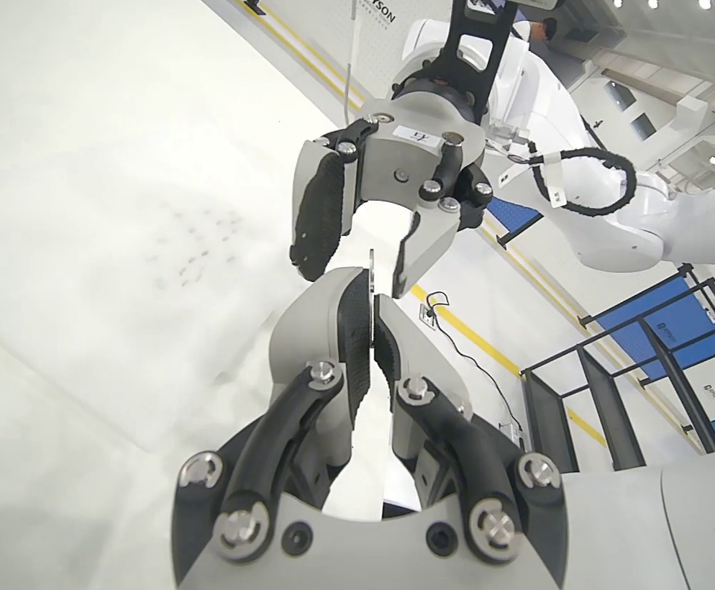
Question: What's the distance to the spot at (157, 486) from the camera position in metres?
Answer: I'd estimate 0.199 m.

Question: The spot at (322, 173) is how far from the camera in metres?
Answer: That's 0.157 m.

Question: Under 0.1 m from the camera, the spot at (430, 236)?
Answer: No

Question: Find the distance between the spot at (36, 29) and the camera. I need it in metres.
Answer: It's 0.303 m away.

